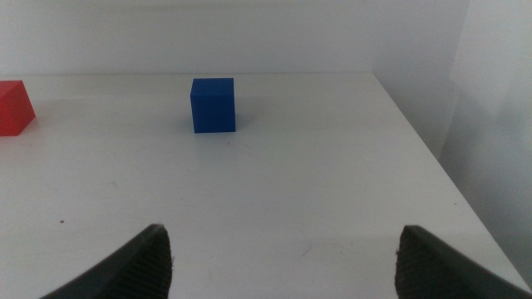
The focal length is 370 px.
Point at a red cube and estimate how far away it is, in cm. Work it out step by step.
Position in the image: (15, 108)
Endpoints: (17, 80), (17, 134)
Size in pixels = 134 − 80 = 54 px
Actual size ≈ 6.7 cm
Depth = focal length × actual size ÷ size in pixels = 370 × 6.7 ÷ 54 = 45.9 cm
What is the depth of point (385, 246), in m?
0.313
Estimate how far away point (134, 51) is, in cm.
62.2
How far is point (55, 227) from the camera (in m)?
0.330
